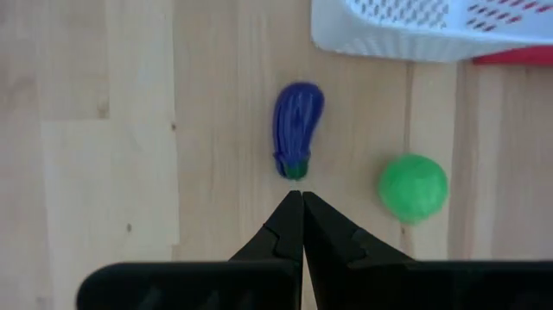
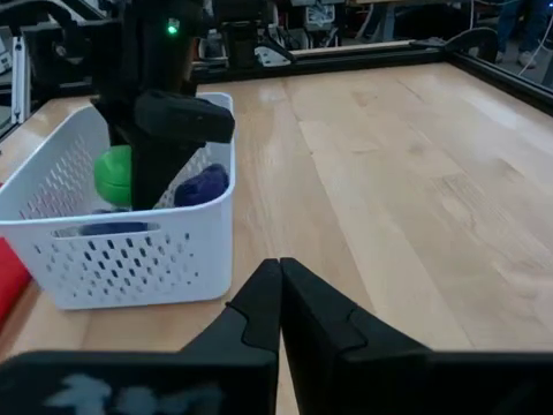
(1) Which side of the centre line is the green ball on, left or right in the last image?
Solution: Left
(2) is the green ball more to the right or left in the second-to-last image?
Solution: Right
